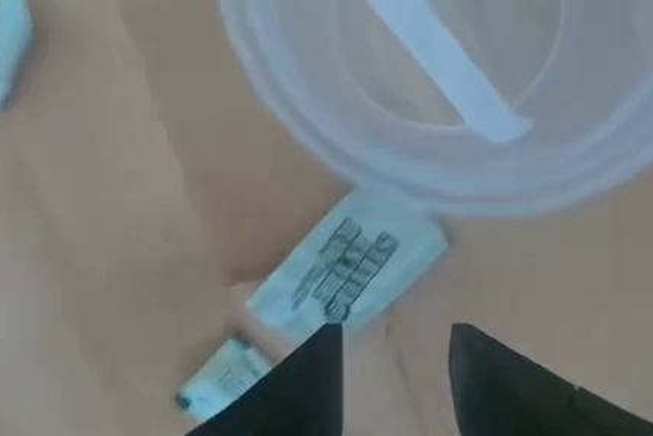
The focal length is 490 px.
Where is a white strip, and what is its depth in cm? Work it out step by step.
Location: (437, 53)
Edge pixels: (432, 79), (464, 51)
Span in pixels = sqrt((464 - 432)^2 + (79 - 51)^2) = 43 px
Actual span: about 1.2 cm
Depth = focal length * actual span / span in pixels = 490 * 1.2 / 43 = 13.7 cm
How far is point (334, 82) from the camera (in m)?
0.144
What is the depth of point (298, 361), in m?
0.083
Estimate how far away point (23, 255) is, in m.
0.157
